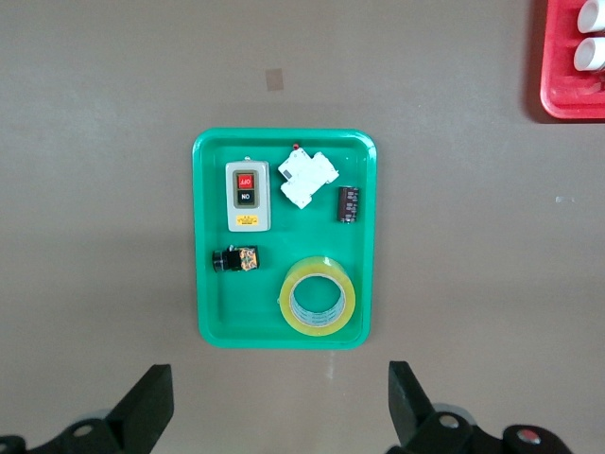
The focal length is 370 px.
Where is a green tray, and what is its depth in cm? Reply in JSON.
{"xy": [240, 316], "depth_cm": 58.8}
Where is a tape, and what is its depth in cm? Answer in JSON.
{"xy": [307, 322], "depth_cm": 54.7}
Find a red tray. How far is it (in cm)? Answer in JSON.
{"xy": [572, 94], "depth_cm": 52.3}
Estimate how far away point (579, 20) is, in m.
0.497
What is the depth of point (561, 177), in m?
0.547
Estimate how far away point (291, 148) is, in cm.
53.9
